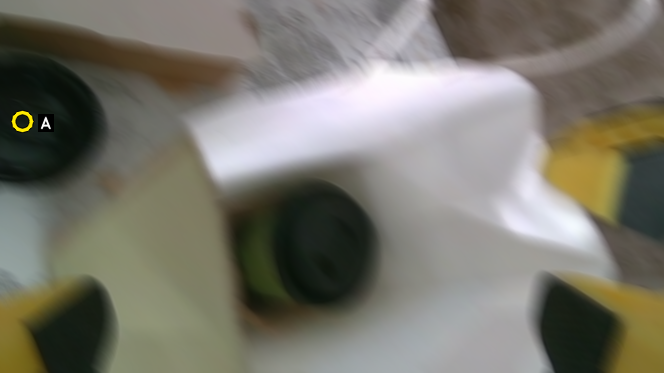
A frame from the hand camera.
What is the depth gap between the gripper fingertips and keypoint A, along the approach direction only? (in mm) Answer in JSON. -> {"estimate_mm": 213}
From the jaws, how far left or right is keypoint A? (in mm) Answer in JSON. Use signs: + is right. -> {"right_mm": -209}
